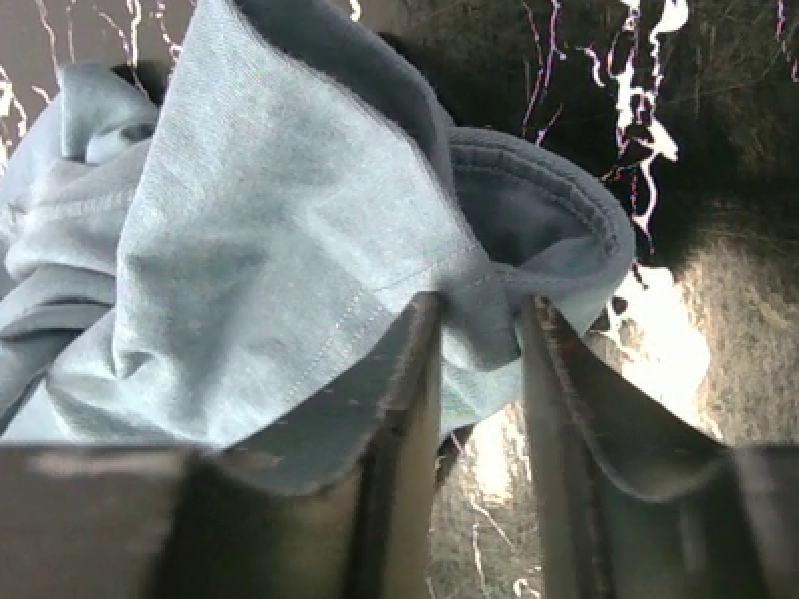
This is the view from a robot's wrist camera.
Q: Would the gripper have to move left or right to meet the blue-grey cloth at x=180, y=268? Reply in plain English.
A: The lateral correction needed for the blue-grey cloth is to the left.
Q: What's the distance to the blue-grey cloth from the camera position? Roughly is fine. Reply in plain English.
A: The depth of the blue-grey cloth is 18 cm.
